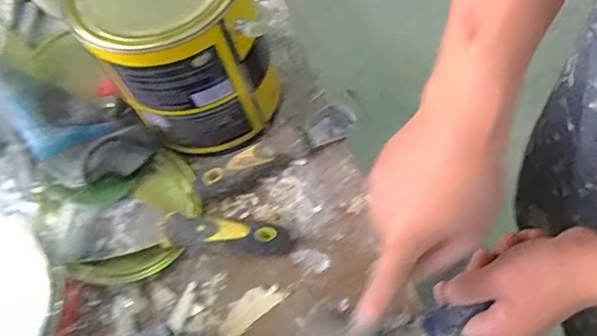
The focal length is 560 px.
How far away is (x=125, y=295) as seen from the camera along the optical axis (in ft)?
1.707

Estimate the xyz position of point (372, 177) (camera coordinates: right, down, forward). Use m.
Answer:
(0.052, 0.006, 0.383)

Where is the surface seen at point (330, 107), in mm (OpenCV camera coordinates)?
(35, -62, 574)

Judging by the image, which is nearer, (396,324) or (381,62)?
(396,324)

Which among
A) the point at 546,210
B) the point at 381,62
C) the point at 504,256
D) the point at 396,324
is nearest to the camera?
the point at 504,256

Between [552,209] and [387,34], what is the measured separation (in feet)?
2.998

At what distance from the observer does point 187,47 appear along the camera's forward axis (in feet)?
1.411

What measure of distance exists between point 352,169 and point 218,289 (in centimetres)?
16.2

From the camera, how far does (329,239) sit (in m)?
0.517

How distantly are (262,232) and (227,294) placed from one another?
0.061 metres

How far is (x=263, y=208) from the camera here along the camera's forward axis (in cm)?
54.2

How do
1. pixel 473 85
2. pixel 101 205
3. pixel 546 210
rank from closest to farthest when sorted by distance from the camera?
pixel 473 85 < pixel 101 205 < pixel 546 210

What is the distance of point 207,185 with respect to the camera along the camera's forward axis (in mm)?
537

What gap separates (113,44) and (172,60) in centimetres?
4.2

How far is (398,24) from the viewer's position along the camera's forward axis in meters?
1.572

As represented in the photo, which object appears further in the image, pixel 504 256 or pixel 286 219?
pixel 286 219

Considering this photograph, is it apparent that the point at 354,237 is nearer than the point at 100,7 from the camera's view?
No

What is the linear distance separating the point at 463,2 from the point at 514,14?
33mm

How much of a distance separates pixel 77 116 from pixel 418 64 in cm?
109.4

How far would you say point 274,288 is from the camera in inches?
19.88

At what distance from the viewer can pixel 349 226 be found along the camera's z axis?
519 millimetres

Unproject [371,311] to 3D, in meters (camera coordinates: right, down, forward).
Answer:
(0.054, 0.102, 0.408)

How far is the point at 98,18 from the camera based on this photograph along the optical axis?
1.474ft
